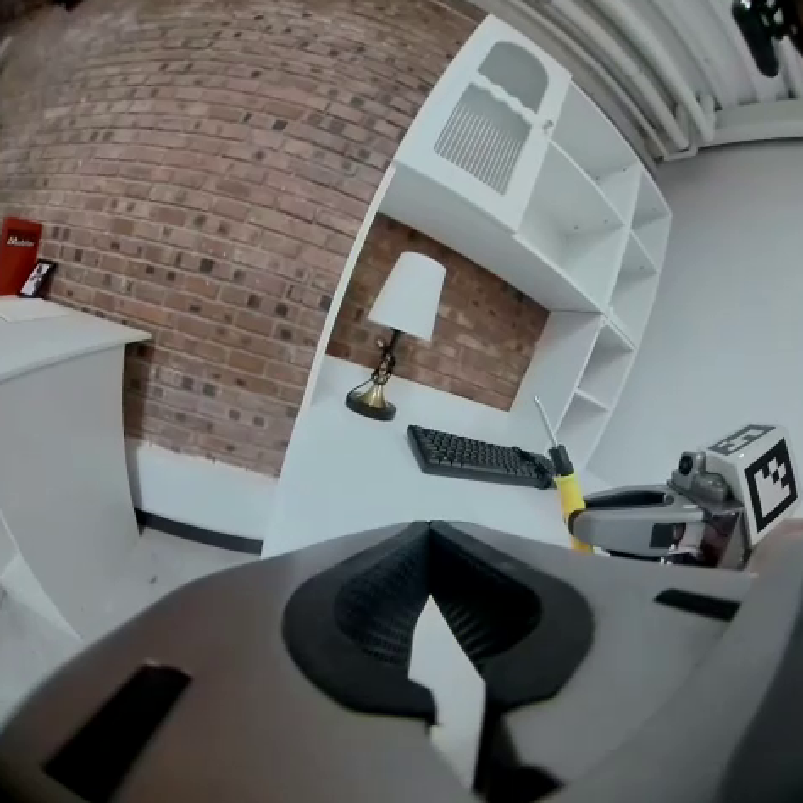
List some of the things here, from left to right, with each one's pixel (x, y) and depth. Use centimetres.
- white desk: [344, 471]; 34.3 cm
- table lamp: [407, 302]; 52.6 cm
- black keyboard: [436, 453]; 45.8 cm

